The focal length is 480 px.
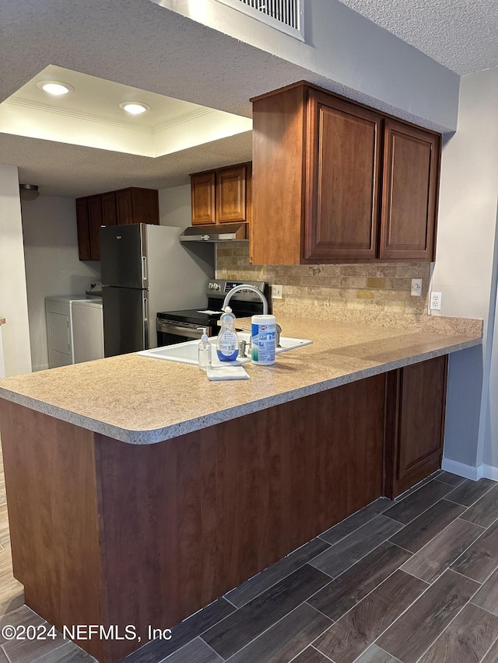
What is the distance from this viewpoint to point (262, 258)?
2211mm

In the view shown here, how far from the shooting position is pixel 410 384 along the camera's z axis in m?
2.54

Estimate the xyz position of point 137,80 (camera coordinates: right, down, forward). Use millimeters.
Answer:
(-441, -992, 1888)

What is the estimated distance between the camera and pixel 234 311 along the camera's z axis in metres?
4.00

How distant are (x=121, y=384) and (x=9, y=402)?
42 cm

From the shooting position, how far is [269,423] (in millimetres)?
1903

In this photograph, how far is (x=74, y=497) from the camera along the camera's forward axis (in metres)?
1.50

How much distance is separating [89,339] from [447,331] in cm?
346

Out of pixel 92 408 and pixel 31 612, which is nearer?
pixel 92 408

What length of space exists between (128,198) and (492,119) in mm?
3320

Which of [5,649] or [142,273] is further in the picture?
[142,273]

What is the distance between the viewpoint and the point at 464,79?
2.60m

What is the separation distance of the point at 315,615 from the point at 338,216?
1612mm

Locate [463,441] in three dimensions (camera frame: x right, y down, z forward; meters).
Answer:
(1.27, 0.65, 2.83)

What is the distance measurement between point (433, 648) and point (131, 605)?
997 mm

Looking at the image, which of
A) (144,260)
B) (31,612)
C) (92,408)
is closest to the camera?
(92,408)

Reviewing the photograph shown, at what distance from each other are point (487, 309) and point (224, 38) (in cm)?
194

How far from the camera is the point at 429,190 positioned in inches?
106

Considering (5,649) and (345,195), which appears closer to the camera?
(5,649)

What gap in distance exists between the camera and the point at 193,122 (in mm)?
3133

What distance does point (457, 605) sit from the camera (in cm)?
177

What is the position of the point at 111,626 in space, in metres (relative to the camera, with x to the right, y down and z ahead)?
(-0.43, 0.91, 1.48)

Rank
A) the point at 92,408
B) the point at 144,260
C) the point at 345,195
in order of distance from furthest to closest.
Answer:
the point at 144,260 > the point at 345,195 > the point at 92,408
